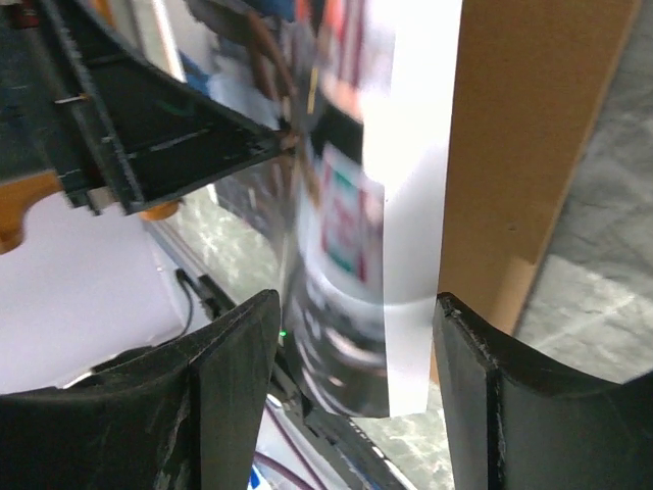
the board at (524, 153) camera distance	136 mm
depth to the spot at (136, 57)	192 mm
range the spot at (86, 45) to the board at (524, 153)	174 mm
